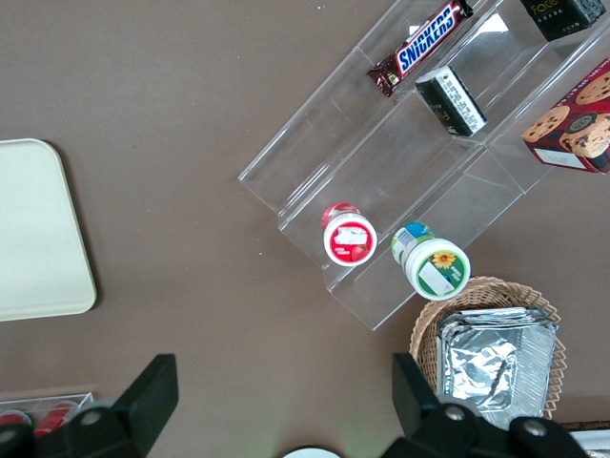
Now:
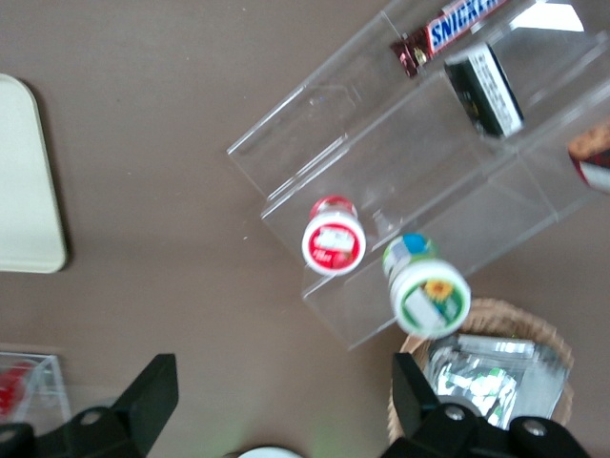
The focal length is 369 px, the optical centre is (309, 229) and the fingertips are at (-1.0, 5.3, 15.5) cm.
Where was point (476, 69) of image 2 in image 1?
[442, 85]
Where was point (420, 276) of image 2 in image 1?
[428, 251]
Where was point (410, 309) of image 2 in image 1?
[424, 280]
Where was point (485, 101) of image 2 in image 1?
[454, 109]
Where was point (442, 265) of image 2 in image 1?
[443, 241]
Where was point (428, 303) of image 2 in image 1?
[438, 272]
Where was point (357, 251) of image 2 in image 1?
[371, 242]
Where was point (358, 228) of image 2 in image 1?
[369, 224]
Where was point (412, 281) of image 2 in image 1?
[422, 257]
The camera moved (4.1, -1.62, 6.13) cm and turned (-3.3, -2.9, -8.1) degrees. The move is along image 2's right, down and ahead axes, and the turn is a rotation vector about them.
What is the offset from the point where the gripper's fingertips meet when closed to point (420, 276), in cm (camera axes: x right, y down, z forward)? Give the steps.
Match in image 1: (428, 251)
Lens distortion: small
With the camera's turn undone = (428, 251) rotated by (3.3, 2.9, 8.1) degrees = (446, 248)
Parallax in y = 248 - 276 = -28 px
Pixels from centre = 248 - 229 = 19 px
Depth = (focal length * move down - pixels from centre * move ahead) / parallax = (369 * (-1.62) - 19 * 6.13) / (-28) = (-597.78 - 116.47) / (-28) = -714.25 / (-28) = 25.5 cm
Right of the camera = (x - centre x) * depth / focal length = (420 - 309) * 25.5 / 369 = 7.7 cm
Down from the camera = (y - centre y) * depth / focal length = (276 - 229) * 25.5 / 369 = 3.2 cm
From the fingertips = (right, down, depth) - fingertips = (7.7, 3.2, 25.5) - (-1.0, 5.3, 15.5) = (8.7, -2.1, 10.0) cm
Between the fingers? no
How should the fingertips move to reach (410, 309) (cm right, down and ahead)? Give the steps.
Match in image 1: (424, 280)
Lens distortion: small
With the camera's turn undone = (424, 280) rotated by (3.3, 2.9, 8.1) degrees = (437, 276)
Parallax in y = 276 - 309 = -33 px
Pixels from centre = 276 - 229 = 47 px
Depth = (focal length * move down - pixels from centre * move ahead) / parallax = (369 * (-1.62) - 47 * 6.13) / (-33) = (-597.78 - 288.11) / (-33) = -885.89 / (-33) = 26.8 cm
Right of the camera = (x - centre x) * depth / focal length = (410 - 309) * 26.8 / 369 = 7.3 cm
Down from the camera = (y - centre y) * depth / focal length = (309 - 229) * 26.8 / 369 = 5.8 cm
From the fingertips = (right, down, depth) - fingertips = (7.3, 5.8, 26.8) - (-1.0, 5.3, 15.5) = (8.3, 0.5, 11.3) cm
Between the fingers? no
